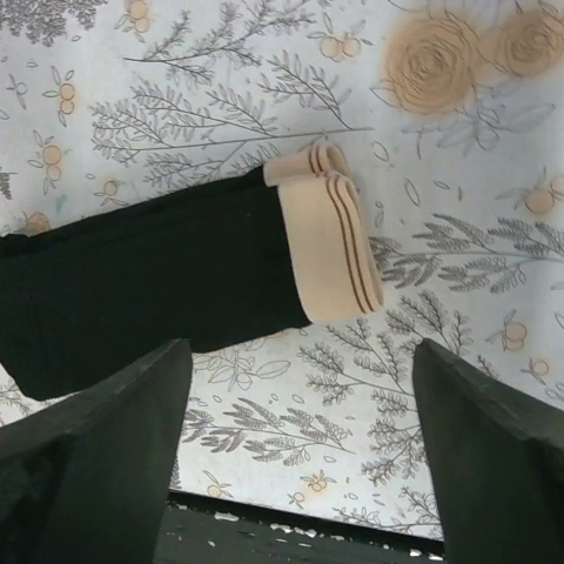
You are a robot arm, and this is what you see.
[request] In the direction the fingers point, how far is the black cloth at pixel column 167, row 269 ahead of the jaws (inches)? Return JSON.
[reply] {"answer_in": 3}
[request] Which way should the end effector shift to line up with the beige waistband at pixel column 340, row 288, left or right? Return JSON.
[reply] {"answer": "right"}
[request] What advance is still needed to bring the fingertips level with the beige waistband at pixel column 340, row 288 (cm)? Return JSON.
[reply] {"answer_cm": 6}
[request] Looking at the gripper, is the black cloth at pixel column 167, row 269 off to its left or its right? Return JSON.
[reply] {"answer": "left"}
